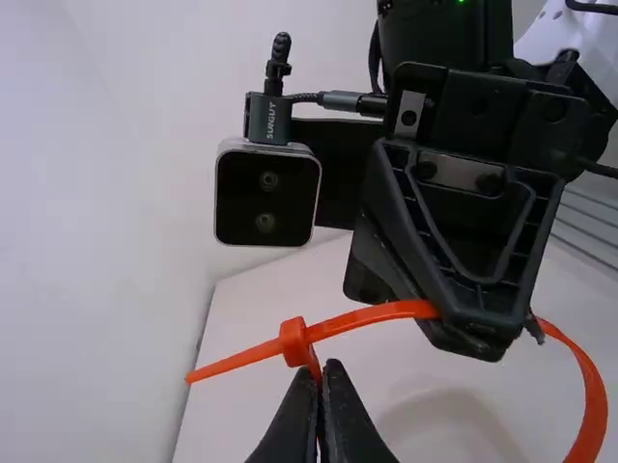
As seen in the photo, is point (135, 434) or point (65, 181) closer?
point (135, 434)

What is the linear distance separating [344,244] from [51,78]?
629mm

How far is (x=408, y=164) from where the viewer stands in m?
0.12

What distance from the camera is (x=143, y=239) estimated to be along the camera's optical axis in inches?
27.29

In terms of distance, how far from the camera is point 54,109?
1.877 feet

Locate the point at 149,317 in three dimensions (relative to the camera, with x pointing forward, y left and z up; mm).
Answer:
(614, 275, -135)

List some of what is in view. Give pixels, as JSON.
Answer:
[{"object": "tie", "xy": [357, 321]}]

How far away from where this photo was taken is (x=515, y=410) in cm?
40.6

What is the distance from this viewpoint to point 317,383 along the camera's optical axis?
7.6 cm

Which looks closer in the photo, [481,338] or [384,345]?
[481,338]

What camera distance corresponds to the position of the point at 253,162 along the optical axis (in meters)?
0.14

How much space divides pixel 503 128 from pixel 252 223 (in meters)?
0.10

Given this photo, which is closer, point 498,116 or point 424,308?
point 424,308

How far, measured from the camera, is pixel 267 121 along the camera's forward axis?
14.5cm

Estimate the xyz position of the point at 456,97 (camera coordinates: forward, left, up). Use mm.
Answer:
(134, -50, 49)

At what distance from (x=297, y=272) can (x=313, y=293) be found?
11.1 cm

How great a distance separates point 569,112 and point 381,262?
3.13 inches

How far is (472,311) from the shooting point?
0.08m
